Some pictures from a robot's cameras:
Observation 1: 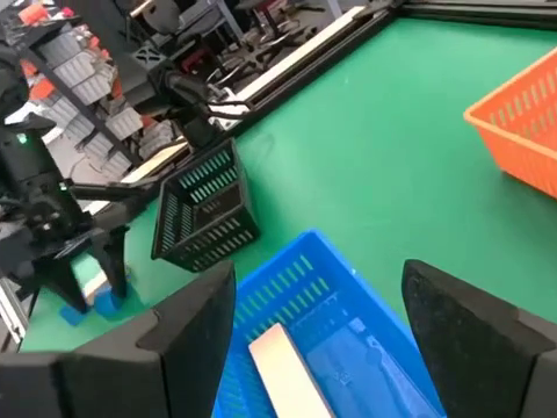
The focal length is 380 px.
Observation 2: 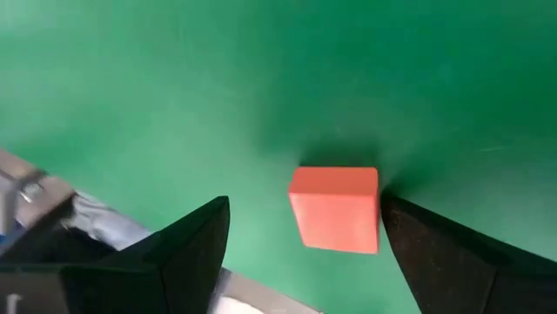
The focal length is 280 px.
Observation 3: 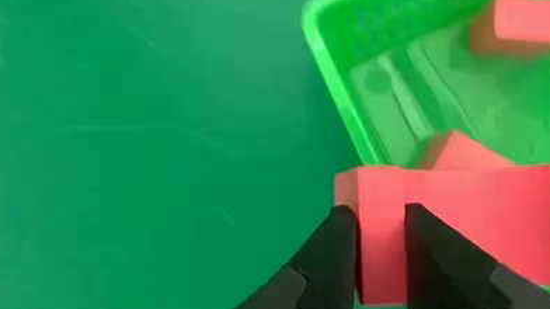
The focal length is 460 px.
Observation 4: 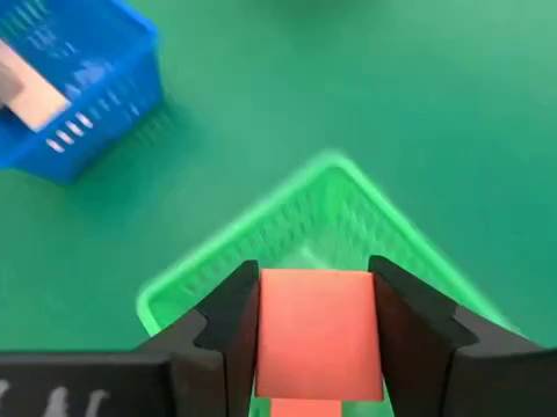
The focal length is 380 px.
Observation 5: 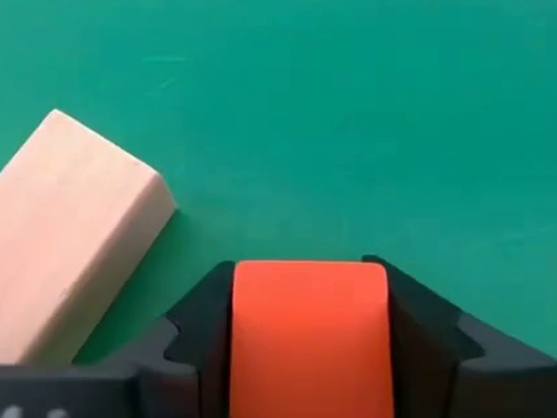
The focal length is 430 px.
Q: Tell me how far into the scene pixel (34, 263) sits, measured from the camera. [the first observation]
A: roughly 16.0 inches
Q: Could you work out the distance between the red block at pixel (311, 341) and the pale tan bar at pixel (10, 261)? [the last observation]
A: roughly 2.3 inches
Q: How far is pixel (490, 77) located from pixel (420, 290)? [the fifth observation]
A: roughly 3.1 inches
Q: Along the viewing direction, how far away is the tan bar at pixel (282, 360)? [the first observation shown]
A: roughly 9.6 inches
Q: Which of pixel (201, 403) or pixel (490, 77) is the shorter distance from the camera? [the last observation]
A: pixel (201, 403)
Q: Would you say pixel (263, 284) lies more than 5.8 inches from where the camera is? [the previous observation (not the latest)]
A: nope
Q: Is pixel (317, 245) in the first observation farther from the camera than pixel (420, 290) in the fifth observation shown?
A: yep
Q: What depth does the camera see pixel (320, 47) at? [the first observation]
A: roughly 23.6 inches
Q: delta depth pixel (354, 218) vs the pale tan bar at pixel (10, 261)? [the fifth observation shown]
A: roughly 1.5 inches
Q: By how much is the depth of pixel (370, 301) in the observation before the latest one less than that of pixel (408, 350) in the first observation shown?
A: 3.8 inches
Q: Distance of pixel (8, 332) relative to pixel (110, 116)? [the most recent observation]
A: roughly 2.5 inches
